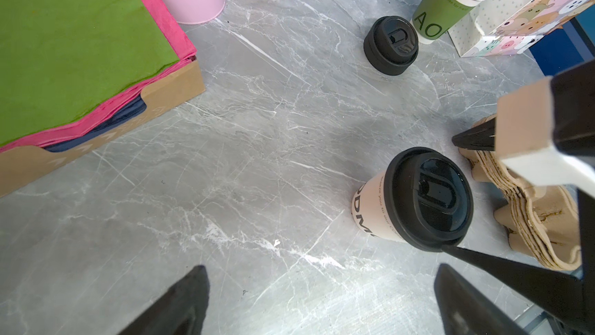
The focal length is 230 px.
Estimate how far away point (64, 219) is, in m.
0.214
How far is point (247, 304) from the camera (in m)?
0.237
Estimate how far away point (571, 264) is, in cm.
30.3
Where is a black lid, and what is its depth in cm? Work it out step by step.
Location: (392, 40)
Endpoints: (371, 64), (411, 25)
Span in pixels = √((411 − 371)² + (64 − 25)²) = 56 px
True span ≈ 8.9 cm
Depth = focal length × true span ÷ span in pixels = 230 × 8.9 ÷ 56 = 36.6 cm
